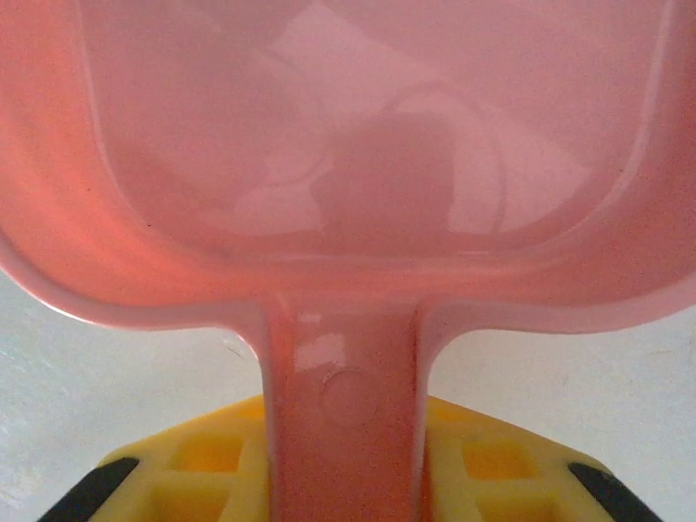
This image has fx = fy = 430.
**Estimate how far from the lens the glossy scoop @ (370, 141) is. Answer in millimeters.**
96

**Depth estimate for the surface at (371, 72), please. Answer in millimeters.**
93

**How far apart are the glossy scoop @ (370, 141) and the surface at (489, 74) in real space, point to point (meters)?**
0.029

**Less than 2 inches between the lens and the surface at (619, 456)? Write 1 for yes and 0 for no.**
0

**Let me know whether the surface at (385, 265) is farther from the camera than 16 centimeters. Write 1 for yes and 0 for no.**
0

